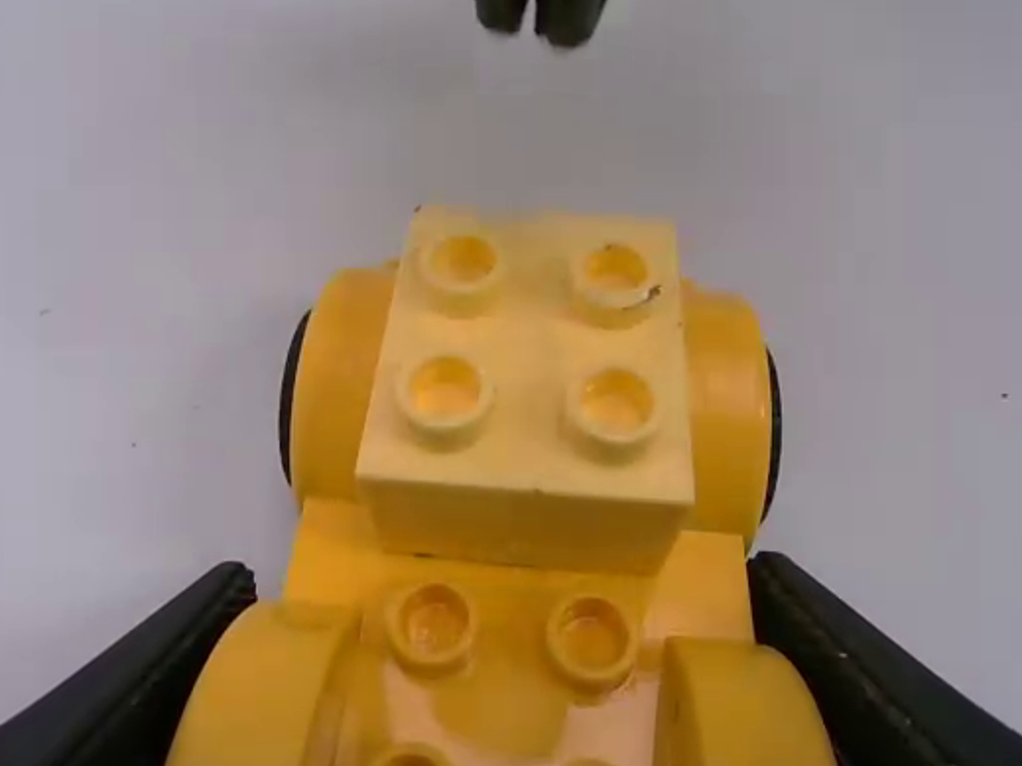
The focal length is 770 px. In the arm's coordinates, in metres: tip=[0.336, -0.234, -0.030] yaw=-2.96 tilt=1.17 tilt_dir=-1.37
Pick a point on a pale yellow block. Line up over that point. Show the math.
Pale yellow block: pixel (526, 384)
Going straight down, the gripper lands at: (497, 601)
Offset right in the picture ≈ 0.004 m
Offset up in the picture ≈ 0.008 m
Picture right, in the arm's axes = (cos(yaw), sin(yaw)) = (cos(-2.96), sin(-2.96)) = (-0.984, -0.181)
Picture up, in the arm's axes = (-sin(yaw), cos(yaw)) = (0.181, -0.984)
Move = offset right * picture right + offset up * picture up = 0.004 * (-0.984, -0.181) + 0.008 * (0.181, -0.984) = (-0.002, -0.009) m
Target = tip + move = (0.336, -0.234) + (-0.002, -0.009) = (0.334, -0.243) m
Length of the move = sqrt((-0.002)^2 + (-0.009)^2) = 0.009 m
Lined up already (within 0.02 m)? 0.009 < 0.02, so yes
